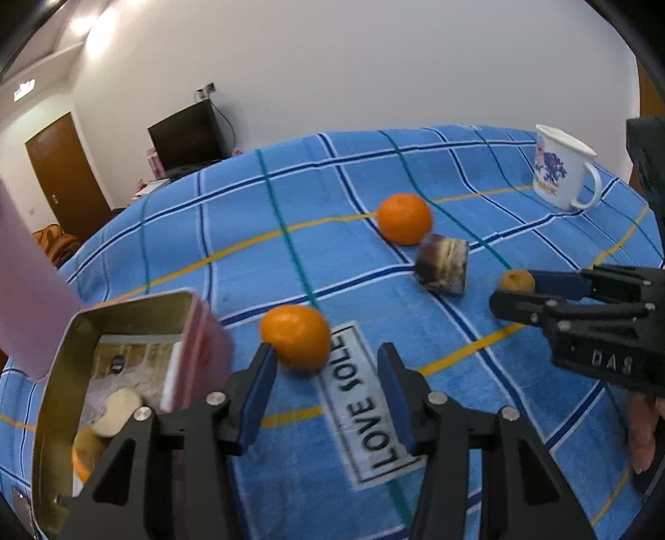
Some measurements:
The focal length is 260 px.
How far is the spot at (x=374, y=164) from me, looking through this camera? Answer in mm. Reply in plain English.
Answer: The camera is separated from the spot at (x=374, y=164) by 270 mm.
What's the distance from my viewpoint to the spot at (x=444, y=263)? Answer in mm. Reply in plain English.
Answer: The range from the camera to the spot at (x=444, y=263) is 150 mm.
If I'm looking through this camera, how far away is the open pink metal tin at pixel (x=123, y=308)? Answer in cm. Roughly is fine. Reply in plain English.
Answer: Along the camera's viewing axis, the open pink metal tin at pixel (x=123, y=308) is 13 cm out.
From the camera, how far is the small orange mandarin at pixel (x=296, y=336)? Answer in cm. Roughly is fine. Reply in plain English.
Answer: From the viewpoint of this photo, the small orange mandarin at pixel (x=296, y=336) is 12 cm away.
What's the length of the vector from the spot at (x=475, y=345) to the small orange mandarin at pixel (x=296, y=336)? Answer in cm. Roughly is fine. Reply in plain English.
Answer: The 3D distance between the spot at (x=475, y=345) and the small orange mandarin at pixel (x=296, y=336) comes to 10 cm.
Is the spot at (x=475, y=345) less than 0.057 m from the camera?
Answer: No
